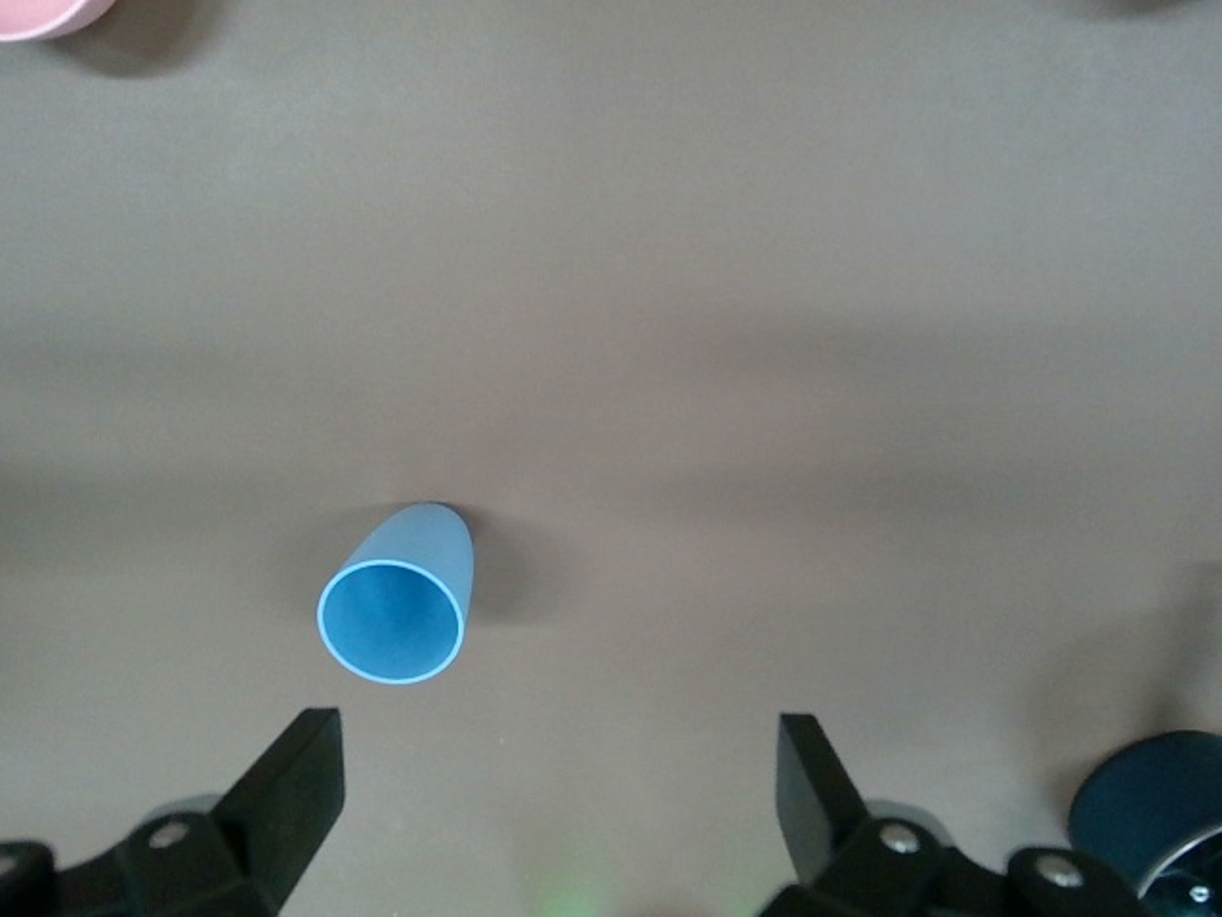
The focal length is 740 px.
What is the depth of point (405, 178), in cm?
41.7
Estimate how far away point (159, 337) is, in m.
0.444
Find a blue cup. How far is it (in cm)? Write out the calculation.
Location: (392, 610)
Edges: (349, 667), (469, 531)
Size in pixels = sqrt((469 - 349)^2 + (667 - 531)^2) = 181 px
Actual size ≈ 10.8 cm
Distance from the camera = focal length * actual size / size in pixels = 740 * 10.8 / 181 = 44.2 cm
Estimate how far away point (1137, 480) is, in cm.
49.5
